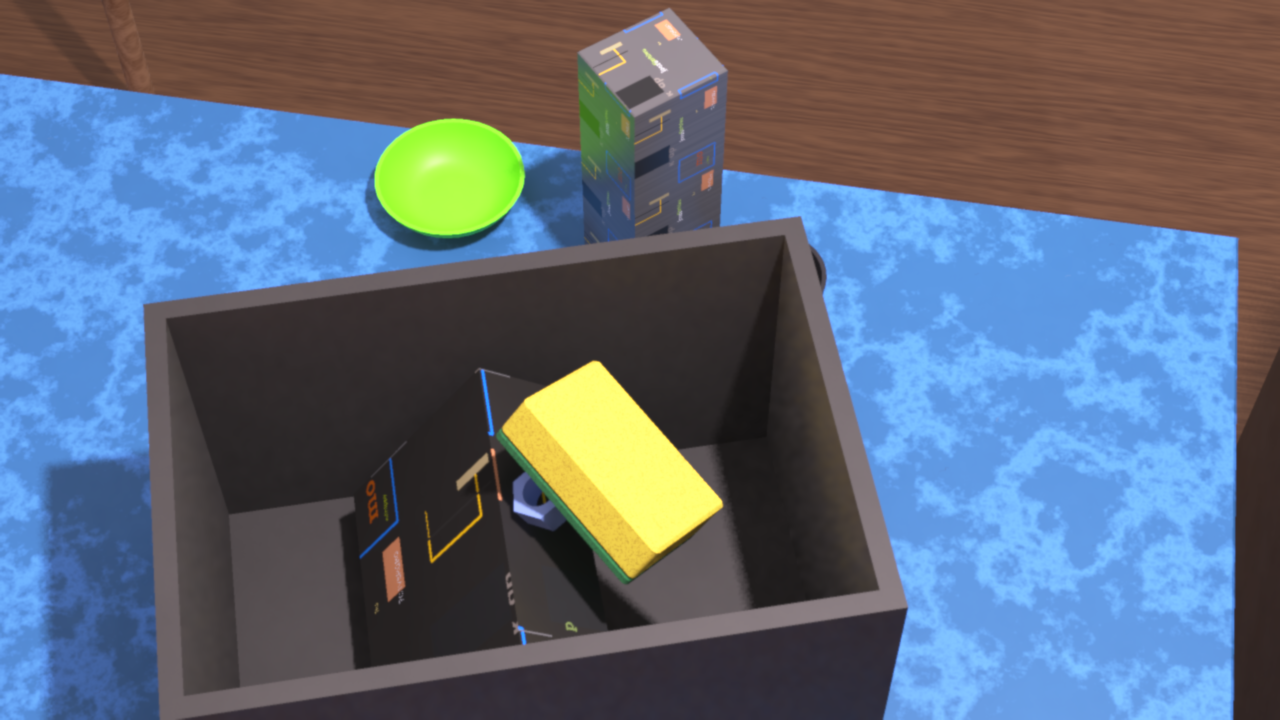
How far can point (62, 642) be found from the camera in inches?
50.83

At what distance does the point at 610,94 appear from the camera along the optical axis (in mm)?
1293

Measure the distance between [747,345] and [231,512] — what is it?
353 mm

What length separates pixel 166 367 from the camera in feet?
3.75

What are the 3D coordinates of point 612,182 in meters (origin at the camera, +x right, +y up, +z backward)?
(-0.018, 0.117, -1.363)

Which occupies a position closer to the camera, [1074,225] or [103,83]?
[1074,225]

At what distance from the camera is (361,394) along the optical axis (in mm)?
1255

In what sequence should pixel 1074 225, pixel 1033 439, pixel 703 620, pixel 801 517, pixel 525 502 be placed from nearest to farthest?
pixel 703 620
pixel 525 502
pixel 801 517
pixel 1033 439
pixel 1074 225

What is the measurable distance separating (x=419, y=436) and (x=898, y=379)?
34.5cm

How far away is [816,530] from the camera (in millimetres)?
1230

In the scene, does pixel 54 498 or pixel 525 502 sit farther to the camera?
pixel 54 498

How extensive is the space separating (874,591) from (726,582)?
0.847 feet

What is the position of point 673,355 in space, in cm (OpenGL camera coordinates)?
(2.1, 0.3, -127.7)

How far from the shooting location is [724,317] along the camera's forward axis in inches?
49.33

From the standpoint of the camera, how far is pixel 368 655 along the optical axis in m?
1.28

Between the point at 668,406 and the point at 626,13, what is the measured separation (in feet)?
4.18

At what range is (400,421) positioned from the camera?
1.29m

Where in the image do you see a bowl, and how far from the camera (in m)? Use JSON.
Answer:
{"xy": [449, 178], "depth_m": 1.500}
